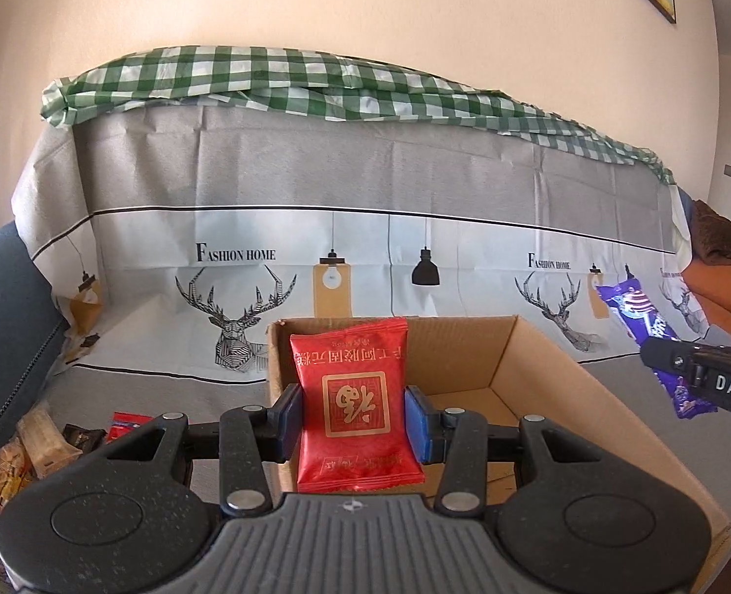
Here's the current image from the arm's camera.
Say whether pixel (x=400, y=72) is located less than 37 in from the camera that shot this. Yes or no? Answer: yes
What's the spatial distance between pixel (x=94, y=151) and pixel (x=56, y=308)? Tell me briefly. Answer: Going straight from pixel (x=94, y=151) to pixel (x=56, y=308) covers 9.8 in.
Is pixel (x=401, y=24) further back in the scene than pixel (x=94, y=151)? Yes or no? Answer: yes
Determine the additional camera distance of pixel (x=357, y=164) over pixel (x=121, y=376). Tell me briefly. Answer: Relative to pixel (x=121, y=376), pixel (x=357, y=164) is further back by 8.4 in.
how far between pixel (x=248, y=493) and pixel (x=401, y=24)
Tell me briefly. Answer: The 3D distance between pixel (x=248, y=493) and pixel (x=401, y=24) comes to 33.9 in.
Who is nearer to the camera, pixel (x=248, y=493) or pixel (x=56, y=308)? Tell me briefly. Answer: The nearer to the camera, of pixel (x=248, y=493) and pixel (x=56, y=308), is pixel (x=248, y=493).
